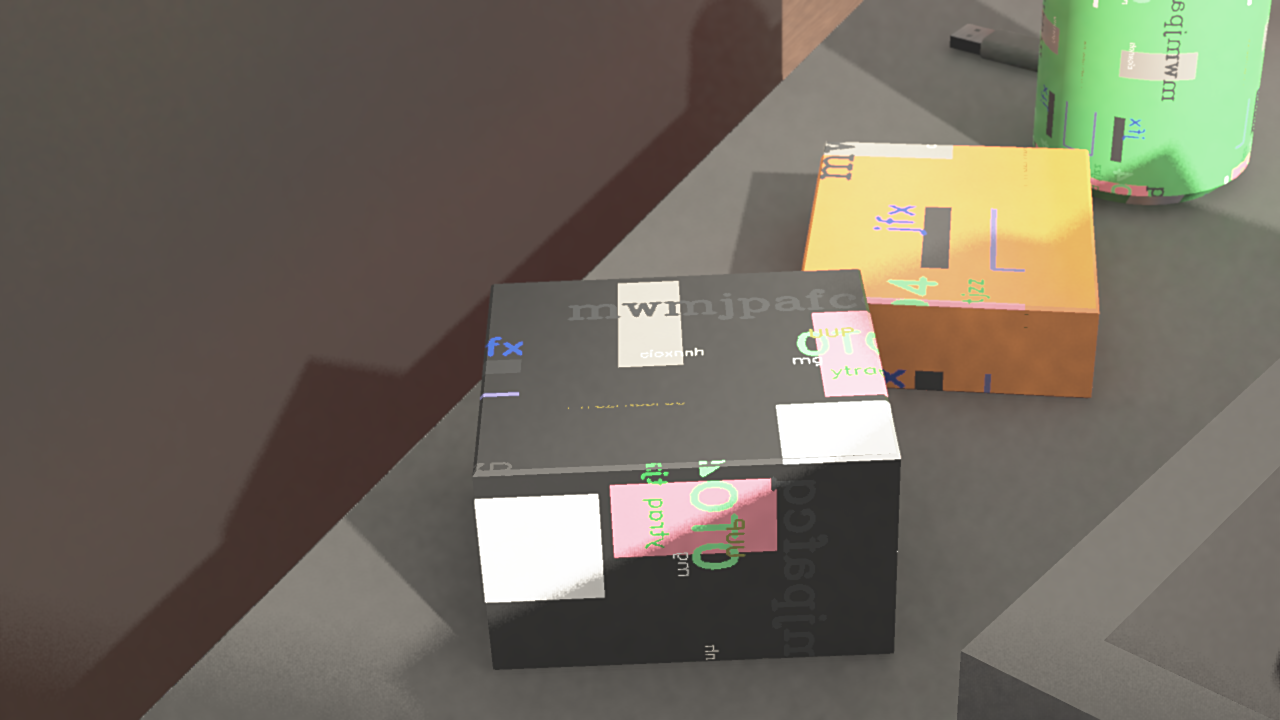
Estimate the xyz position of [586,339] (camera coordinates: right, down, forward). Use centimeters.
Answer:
(-1.2, -0.4, 42.9)

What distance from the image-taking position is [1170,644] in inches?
10.08

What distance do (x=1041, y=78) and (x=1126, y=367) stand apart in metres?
0.11

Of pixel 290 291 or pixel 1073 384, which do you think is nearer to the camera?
pixel 1073 384

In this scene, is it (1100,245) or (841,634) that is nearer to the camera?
(841,634)

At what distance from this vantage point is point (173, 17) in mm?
494

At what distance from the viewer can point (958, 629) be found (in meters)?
0.42

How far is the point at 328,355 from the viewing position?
591mm

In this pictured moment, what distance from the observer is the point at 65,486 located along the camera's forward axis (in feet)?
1.62

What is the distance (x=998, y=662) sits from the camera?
0.23 m

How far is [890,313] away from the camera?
0.49 metres

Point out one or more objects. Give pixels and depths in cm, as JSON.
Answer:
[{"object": "plug", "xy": [998, 46], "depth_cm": 65.6}]

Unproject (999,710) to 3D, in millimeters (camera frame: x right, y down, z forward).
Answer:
(43, 42, 237)

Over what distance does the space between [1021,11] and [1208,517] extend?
466 mm

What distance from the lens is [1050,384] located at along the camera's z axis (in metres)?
0.49

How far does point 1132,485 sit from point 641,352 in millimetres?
124

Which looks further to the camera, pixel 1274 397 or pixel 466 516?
pixel 466 516

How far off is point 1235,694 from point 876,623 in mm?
132
